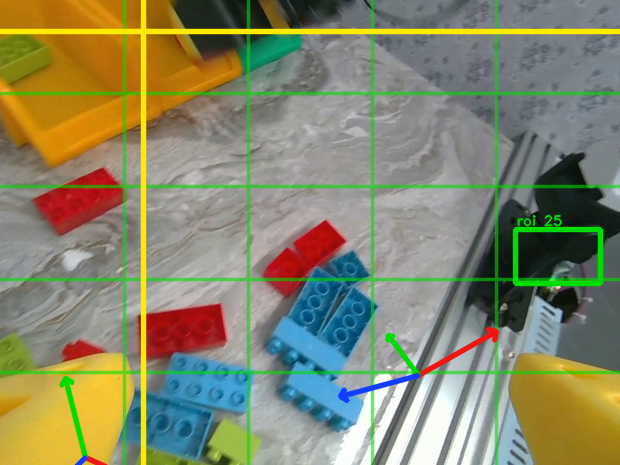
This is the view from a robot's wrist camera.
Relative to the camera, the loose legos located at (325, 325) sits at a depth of 33.7 cm.
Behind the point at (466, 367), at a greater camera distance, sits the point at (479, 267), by 7.4 cm.
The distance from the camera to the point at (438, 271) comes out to 43.5 cm.
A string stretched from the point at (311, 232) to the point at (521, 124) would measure 51.8 cm.
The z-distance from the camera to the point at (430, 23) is 65.7 cm.
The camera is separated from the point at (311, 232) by 37.9 cm.
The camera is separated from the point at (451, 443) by 33.8 cm.
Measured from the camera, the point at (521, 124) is 67.8 cm away.
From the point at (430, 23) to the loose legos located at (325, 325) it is 58.3 cm.
